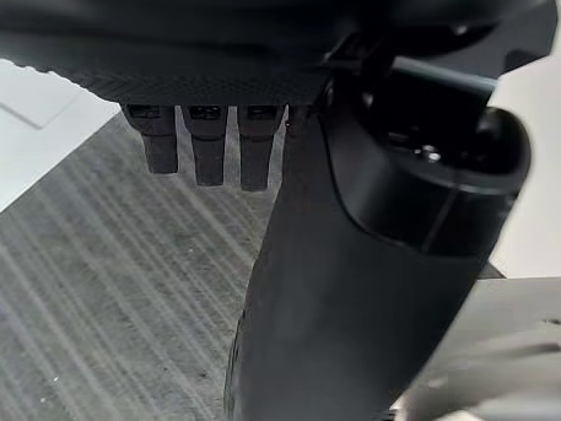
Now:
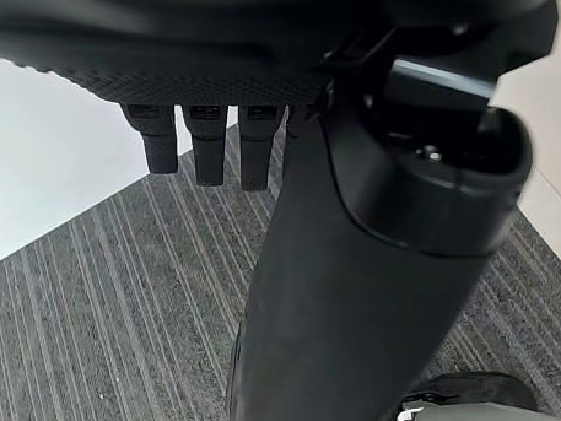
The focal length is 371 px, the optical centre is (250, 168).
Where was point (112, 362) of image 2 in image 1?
[46, 365]
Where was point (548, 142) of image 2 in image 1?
hidden
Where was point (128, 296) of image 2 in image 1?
[48, 299]
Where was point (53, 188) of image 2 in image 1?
out of view
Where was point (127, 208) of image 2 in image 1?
[26, 216]
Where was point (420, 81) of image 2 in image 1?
on the gripper
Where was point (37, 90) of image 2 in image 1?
out of view
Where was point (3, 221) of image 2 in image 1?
out of view
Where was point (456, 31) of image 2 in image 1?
on the gripper
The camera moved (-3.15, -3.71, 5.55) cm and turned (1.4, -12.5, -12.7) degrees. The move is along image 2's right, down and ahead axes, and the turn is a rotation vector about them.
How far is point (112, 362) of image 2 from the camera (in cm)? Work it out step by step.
In image 1: (46, 365)
Lens distortion: small
Without the rotation = (46, 365) rotated by (-1.4, 12.5, 12.7) degrees = (105, 320)
Shift in y = 320 - 362 = -42 px
Pixels from centre = 320 - 168 = 152 px
Depth = (focal length * move down - pixels from centre * move ahead) / shift = (371 * (-3.71) - 152 * 5.55) / (-42) = (-1376.41 - 843.6) / (-42) = -2220.01 / (-42) = 52.9 cm
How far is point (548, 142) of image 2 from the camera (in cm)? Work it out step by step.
In image 1: hidden, so can't triangulate
Depth by eye ~ 37.3 cm
